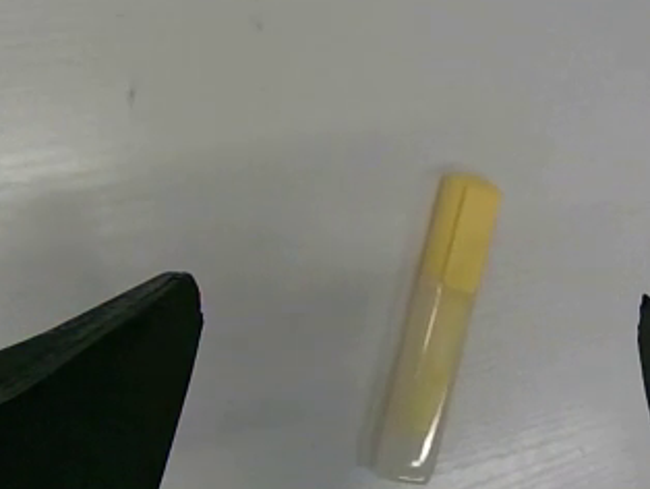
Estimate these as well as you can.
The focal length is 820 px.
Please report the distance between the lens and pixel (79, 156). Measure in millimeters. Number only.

277

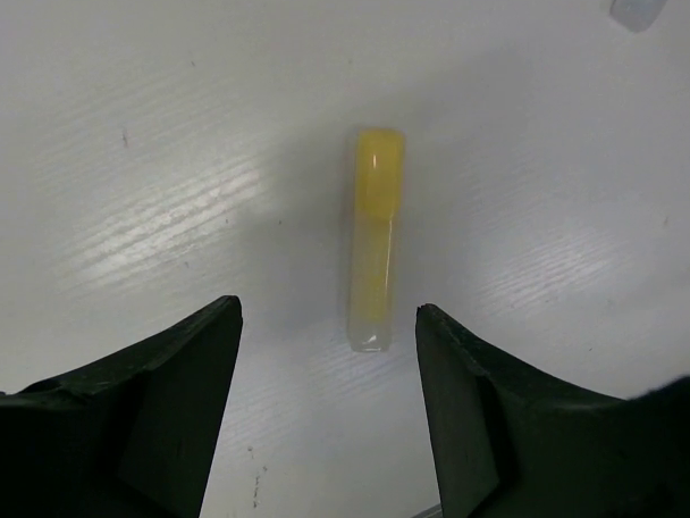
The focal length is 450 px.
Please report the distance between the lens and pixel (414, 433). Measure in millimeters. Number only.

267

